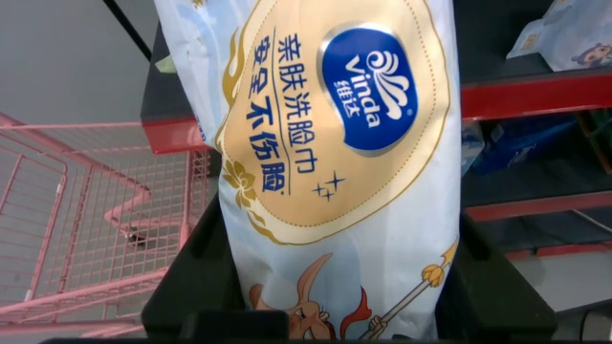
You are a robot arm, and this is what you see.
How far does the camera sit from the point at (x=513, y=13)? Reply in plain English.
The distance between the lens and the point at (x=513, y=13) is 384 mm.
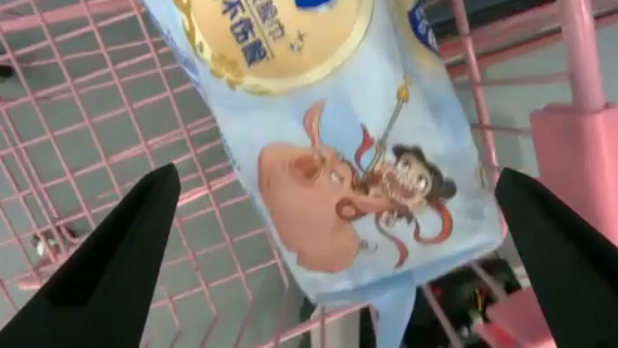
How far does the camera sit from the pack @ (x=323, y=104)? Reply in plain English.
The distance between the lens and the pack @ (x=323, y=104) is 124 mm.
